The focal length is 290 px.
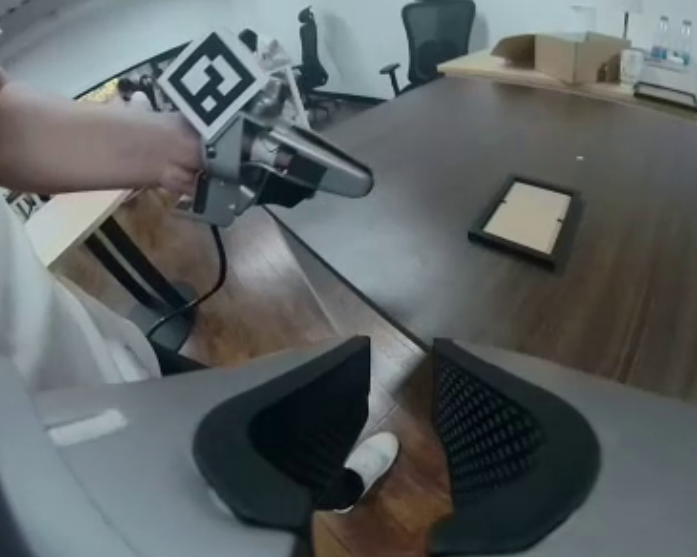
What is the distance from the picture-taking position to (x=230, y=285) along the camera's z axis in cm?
128.6

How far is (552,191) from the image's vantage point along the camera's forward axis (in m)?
0.315

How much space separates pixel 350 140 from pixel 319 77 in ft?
7.668

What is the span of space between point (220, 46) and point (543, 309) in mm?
355

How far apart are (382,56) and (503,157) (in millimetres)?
2018

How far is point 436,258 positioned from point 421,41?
1.614 meters

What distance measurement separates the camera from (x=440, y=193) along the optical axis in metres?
0.383

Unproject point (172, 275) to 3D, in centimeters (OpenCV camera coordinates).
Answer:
(-91.2, 1.6, 146.4)

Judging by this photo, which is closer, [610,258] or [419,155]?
[610,258]

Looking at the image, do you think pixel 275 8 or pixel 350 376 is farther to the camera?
pixel 275 8

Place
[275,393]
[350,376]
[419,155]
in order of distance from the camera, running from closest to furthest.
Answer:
[275,393] < [350,376] < [419,155]

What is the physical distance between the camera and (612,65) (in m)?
0.449

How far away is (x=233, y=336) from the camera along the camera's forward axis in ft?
3.622

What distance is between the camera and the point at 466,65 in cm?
75.4

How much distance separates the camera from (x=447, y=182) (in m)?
0.394

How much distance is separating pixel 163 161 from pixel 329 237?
21.3 cm

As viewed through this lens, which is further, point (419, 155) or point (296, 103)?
point (296, 103)

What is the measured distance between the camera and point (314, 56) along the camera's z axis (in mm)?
2172

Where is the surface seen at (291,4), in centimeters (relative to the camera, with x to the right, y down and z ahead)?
(-70.3, -256.9, 204.9)

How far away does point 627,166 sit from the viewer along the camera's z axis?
300 mm

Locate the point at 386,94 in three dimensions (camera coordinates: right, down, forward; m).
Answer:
(0.267, -1.488, 2.025)

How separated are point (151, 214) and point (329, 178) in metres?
2.310

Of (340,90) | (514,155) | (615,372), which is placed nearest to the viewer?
(615,372)
